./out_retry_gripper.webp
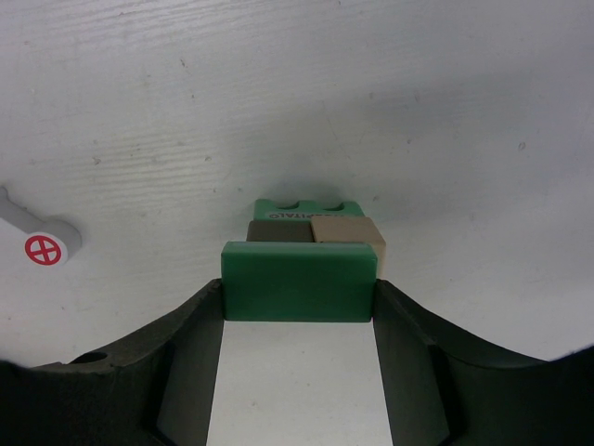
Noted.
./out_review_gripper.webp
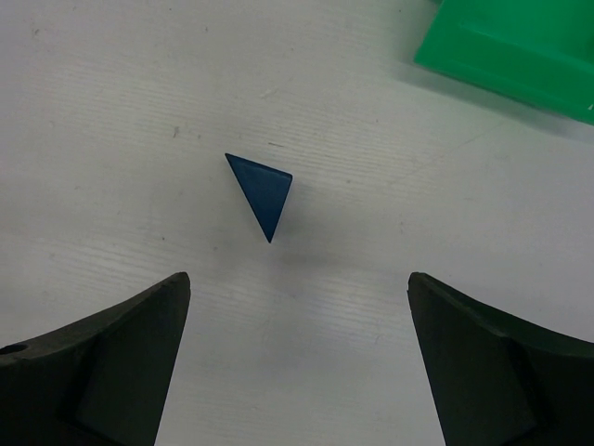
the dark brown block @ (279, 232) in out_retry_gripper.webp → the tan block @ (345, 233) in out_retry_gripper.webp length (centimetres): 2.9
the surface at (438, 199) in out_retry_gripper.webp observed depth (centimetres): 21.3
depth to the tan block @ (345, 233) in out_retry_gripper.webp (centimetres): 15.9
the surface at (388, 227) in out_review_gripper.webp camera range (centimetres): 23.3
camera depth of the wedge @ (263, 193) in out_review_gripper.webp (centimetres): 20.0
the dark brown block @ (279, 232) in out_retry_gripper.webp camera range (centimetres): 16.1
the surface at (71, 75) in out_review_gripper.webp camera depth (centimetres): 22.1
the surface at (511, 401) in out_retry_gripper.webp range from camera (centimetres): 4.9
